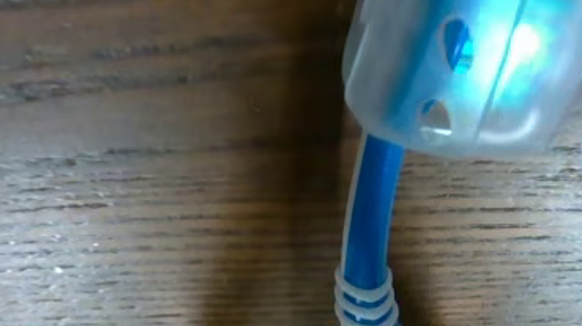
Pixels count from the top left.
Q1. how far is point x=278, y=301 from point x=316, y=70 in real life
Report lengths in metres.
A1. 0.040 m

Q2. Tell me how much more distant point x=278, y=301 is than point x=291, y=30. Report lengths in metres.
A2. 0.022 m

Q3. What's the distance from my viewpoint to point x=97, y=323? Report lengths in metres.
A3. 0.089 m

